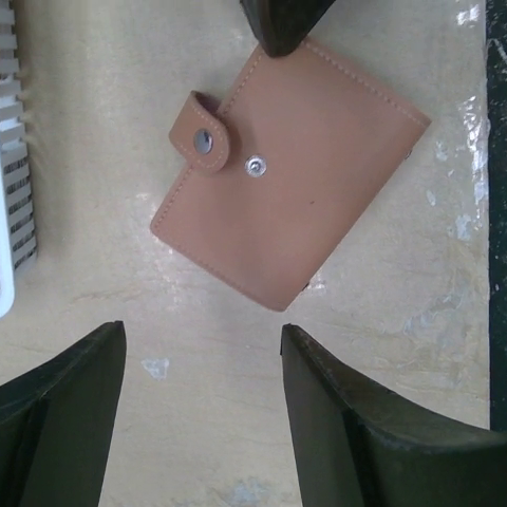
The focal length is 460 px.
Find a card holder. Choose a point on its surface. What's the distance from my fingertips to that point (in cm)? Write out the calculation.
Where the fingertips would meet: pixel (201, 332), depth ≈ 14.8 cm
Card holder: pixel (295, 150), depth ≈ 18.7 cm
Forward = object depth - fingertip depth = 18.7 - 14.8 = 3.9 cm
Right of the fingertips ≈ 3.7 cm
Down from the fingertips ≈ -6.8 cm
Straight-line distance = sqrt(forward^2 + right^2 + down^2) = sqrt(3.9^2 + 3.7^2 + (-6.8)^2) = 8.7 cm
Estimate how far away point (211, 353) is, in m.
0.256
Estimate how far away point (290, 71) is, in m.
0.177
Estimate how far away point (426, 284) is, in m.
0.219
